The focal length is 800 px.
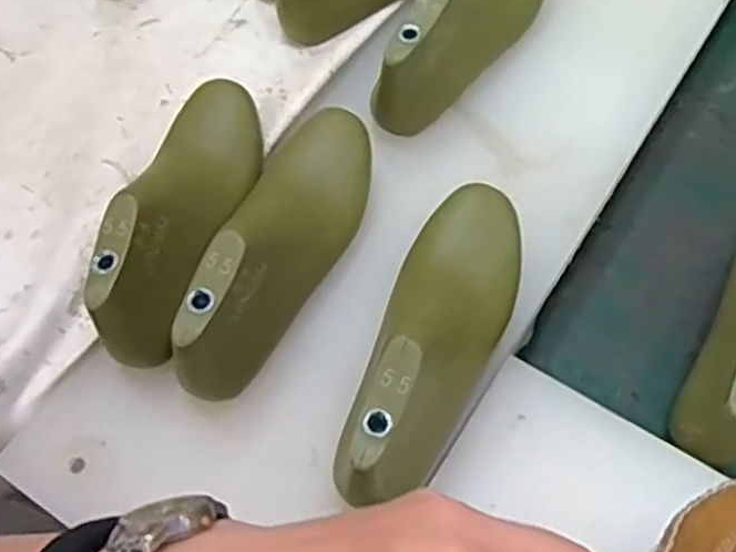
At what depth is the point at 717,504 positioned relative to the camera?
298 mm

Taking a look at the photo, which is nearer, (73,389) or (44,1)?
(73,389)

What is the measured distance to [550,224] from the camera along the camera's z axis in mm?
585

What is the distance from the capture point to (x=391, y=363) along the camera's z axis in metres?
0.444

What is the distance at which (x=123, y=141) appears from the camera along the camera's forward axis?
24.50 inches

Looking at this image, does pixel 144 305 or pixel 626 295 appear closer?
pixel 144 305

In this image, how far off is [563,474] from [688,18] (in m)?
0.404

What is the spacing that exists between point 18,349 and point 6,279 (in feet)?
0.228

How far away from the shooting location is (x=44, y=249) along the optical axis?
1.902ft

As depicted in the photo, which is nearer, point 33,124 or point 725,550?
point 725,550

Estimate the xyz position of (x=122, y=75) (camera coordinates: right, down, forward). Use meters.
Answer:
(-0.205, -0.167, 0.662)

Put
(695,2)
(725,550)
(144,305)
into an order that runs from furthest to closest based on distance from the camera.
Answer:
1. (695,2)
2. (144,305)
3. (725,550)

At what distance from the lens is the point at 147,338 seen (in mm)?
514

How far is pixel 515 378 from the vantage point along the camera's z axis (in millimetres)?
519

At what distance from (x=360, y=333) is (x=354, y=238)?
0.069 m

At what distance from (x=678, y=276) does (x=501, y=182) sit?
153 mm

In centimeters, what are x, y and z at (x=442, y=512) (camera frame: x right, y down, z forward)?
(2.1, 6.6, 22.2)

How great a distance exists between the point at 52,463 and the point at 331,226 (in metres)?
0.239

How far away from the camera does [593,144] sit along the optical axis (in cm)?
61.9

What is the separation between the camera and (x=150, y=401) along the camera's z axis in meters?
0.523

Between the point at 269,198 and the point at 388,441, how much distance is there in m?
0.188

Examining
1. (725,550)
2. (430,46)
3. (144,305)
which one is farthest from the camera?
(430,46)

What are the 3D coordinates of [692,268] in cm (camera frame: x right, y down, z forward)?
(24.8, -0.6, 61.3)
